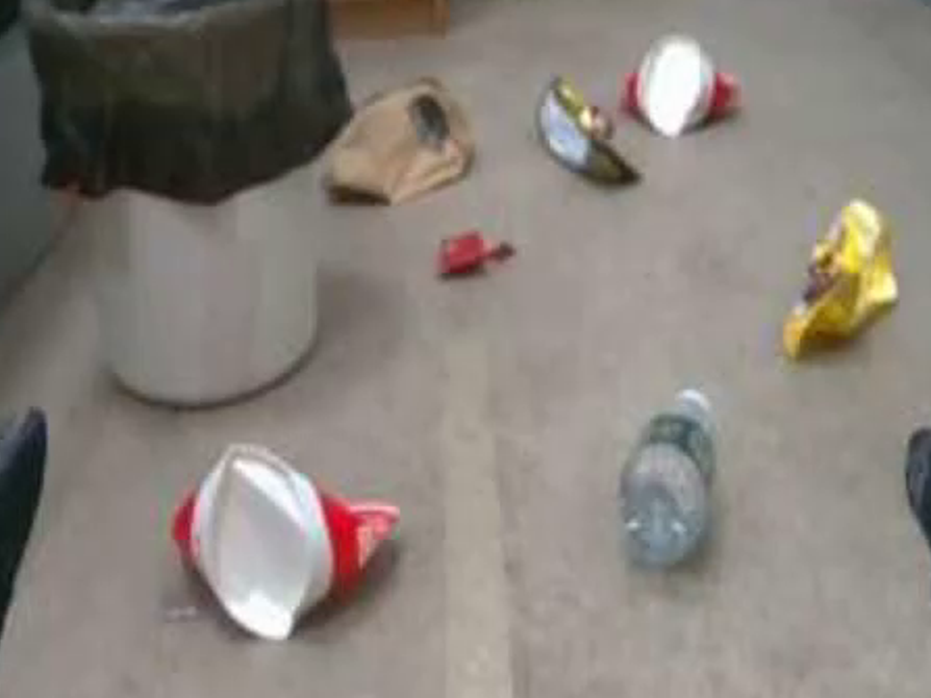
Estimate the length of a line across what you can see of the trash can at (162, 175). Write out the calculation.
True size ≈ 20.5 cm
Opposite edges: (62, 187), (316, 157)
Size in the image = √((316 - 62)² + (187 - 157)²) = 256 px
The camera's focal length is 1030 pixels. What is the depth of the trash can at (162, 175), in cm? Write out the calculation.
Depth = focal length · true size / size in the image = 1030 · 20.5 / 256 = 82.5 cm
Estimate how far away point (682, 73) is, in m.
1.300
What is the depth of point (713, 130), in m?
1.304
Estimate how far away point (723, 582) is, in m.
0.672
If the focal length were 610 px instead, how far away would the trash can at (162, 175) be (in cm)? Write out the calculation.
Depth = focal length · true size / size in the image = 610 · 20.5 / 256 = 48.8 cm
